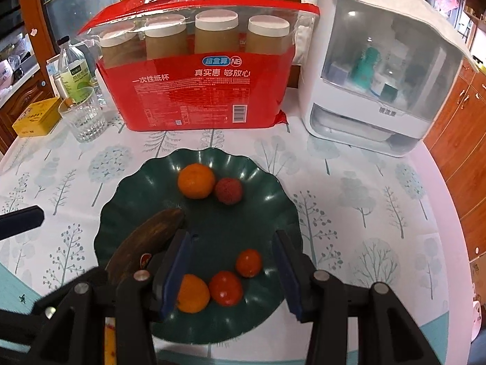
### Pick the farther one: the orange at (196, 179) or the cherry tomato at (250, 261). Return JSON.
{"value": "orange"}

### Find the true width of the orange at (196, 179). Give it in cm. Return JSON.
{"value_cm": 4.6}

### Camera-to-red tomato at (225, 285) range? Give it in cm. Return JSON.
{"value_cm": 18.5}

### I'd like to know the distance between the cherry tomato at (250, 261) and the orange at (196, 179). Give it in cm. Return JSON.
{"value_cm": 11.2}

